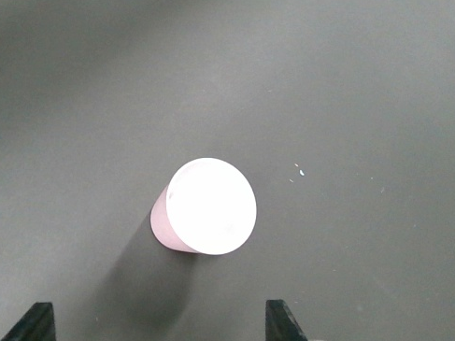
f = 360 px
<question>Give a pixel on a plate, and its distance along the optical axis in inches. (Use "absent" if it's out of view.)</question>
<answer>absent</answer>
<question>Find the cup. Give the pixel, then the depth in inches. (Use "absent" if it's out of view.)</question>
<answer>(205, 210), 11.1 inches</answer>
